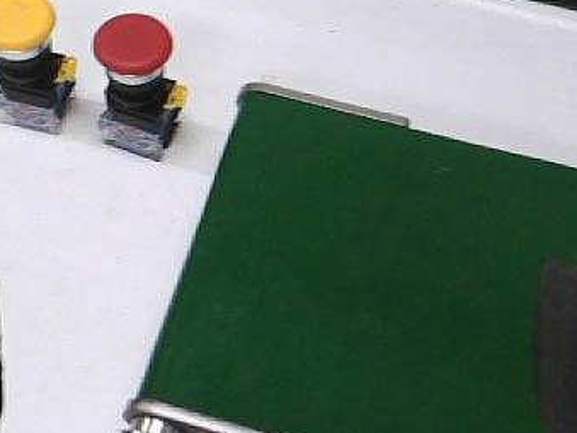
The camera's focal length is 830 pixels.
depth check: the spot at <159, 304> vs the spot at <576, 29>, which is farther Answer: The spot at <576, 29>
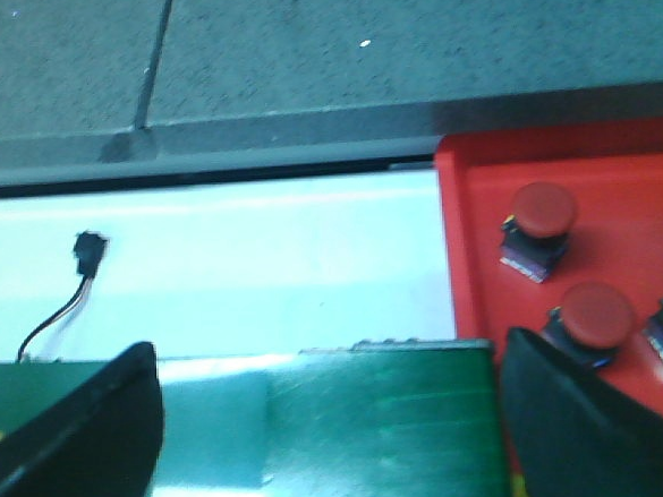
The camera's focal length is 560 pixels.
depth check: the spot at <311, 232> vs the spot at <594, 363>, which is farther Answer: The spot at <311, 232>
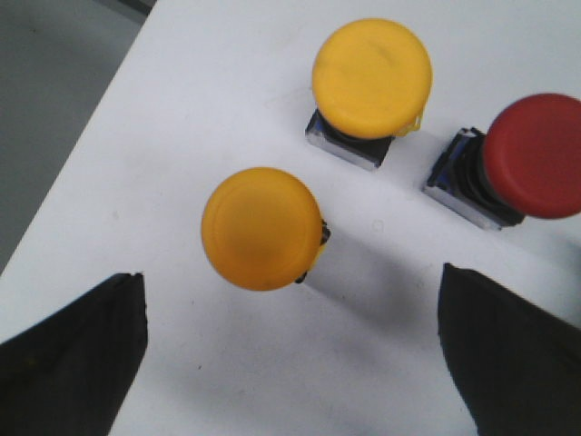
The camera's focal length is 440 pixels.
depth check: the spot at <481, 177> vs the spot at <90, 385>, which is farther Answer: The spot at <481, 177>
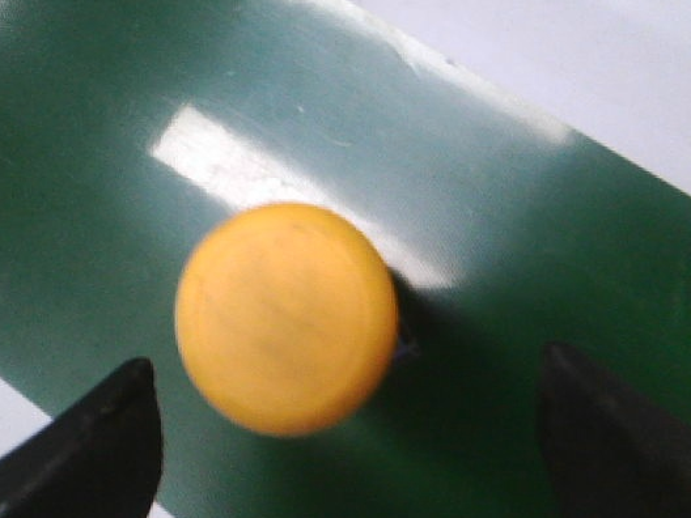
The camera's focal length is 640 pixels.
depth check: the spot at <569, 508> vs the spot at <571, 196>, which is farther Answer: The spot at <571, 196>
